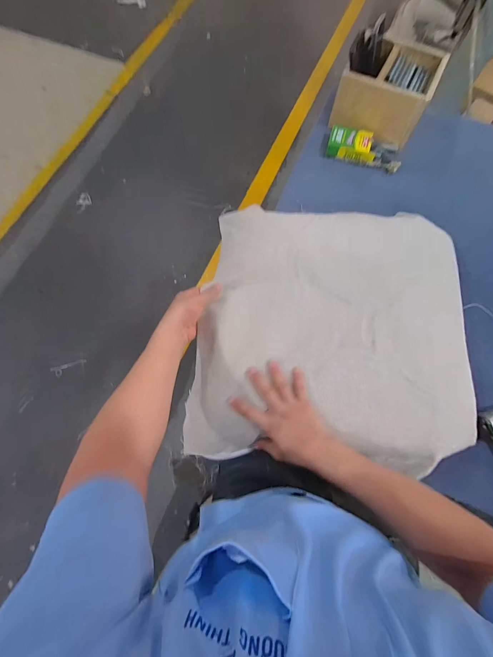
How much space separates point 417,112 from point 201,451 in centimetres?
91.7

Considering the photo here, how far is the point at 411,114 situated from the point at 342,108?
0.167 metres

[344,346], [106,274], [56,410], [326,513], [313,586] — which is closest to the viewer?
[313,586]

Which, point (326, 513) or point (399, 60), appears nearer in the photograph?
point (326, 513)

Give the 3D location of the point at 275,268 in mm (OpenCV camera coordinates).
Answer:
(61, -123, 558)

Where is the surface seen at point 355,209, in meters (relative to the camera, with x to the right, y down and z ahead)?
(0.317, -0.347, 0.787)

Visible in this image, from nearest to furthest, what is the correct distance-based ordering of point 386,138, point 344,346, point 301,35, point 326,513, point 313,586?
point 313,586, point 326,513, point 344,346, point 386,138, point 301,35

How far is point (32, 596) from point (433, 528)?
16.31 inches

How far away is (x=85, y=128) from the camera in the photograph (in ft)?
5.826

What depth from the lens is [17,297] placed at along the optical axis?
1.398 m

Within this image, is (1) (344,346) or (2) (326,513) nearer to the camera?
(2) (326,513)

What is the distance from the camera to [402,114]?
0.667 metres

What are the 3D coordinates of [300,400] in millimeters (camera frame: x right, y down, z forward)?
(97, 129, 488)

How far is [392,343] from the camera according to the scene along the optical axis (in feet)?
1.709

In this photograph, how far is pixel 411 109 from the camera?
65.1 centimetres

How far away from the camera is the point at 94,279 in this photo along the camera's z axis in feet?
5.192

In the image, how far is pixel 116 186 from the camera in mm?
1682

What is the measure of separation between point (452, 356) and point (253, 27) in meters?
2.520

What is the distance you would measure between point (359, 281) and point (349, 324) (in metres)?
0.094

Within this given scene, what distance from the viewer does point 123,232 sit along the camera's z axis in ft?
5.489

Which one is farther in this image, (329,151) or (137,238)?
(137,238)

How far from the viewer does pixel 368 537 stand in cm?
32.3

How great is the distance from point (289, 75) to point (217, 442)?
2.347m
